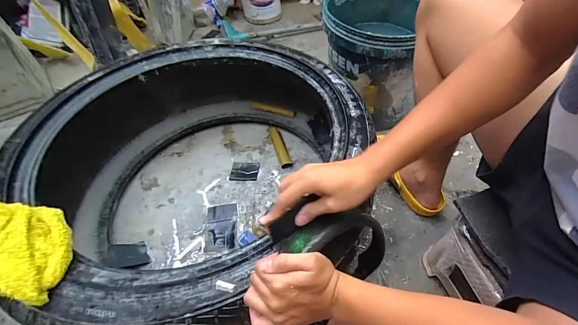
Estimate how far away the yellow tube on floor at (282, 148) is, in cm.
83.5
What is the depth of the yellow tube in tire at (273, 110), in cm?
88.7
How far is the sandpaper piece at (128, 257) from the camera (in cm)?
62.0
